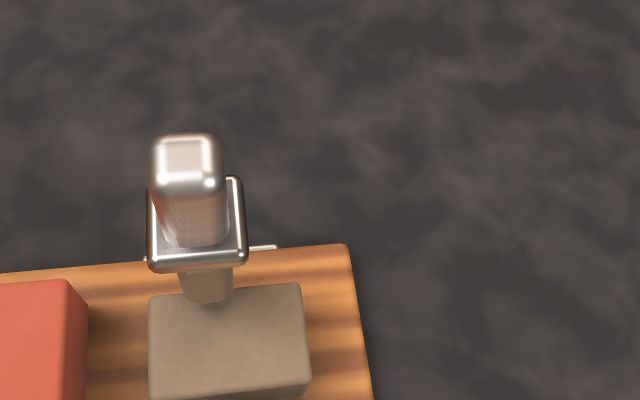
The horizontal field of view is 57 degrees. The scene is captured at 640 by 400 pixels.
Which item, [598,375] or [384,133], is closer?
[598,375]

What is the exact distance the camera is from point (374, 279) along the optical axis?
398 millimetres

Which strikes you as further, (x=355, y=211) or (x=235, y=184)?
(x=355, y=211)

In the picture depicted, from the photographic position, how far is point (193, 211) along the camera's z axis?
7.88 inches

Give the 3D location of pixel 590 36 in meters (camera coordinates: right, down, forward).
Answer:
(0.240, -0.145, 0.521)

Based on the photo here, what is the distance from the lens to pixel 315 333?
35.9 centimetres

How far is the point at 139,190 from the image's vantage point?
409 mm

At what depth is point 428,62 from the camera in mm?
488

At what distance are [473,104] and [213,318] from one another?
0.28m

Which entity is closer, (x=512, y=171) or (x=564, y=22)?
(x=512, y=171)

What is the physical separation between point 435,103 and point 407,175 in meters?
0.07

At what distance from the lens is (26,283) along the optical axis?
30.5 centimetres

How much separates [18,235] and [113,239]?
61 mm

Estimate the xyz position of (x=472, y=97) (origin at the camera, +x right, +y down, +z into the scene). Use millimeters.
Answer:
(124, -83, 477)

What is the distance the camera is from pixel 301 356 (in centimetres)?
30.3

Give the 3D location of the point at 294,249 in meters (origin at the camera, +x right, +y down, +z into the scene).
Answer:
(-0.017, 0.032, 0.383)

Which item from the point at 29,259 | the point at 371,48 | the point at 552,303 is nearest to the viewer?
the point at 29,259

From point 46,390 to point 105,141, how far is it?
19.5cm

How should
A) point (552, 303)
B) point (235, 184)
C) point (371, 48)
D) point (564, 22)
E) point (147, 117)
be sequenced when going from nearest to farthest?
point (235, 184) → point (552, 303) → point (147, 117) → point (371, 48) → point (564, 22)

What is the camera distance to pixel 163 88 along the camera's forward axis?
0.45 meters

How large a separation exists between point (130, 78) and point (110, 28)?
0.05m

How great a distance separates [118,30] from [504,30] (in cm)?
32.5

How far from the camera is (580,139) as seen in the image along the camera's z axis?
1.539 feet
